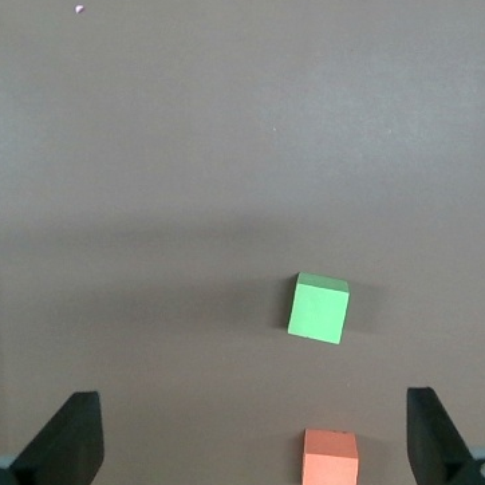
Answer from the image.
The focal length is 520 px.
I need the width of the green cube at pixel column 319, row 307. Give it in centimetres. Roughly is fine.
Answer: 6 cm
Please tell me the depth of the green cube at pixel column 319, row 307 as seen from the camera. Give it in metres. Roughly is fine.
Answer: 0.58 m
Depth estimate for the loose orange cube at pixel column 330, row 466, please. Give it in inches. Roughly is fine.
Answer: 24 in
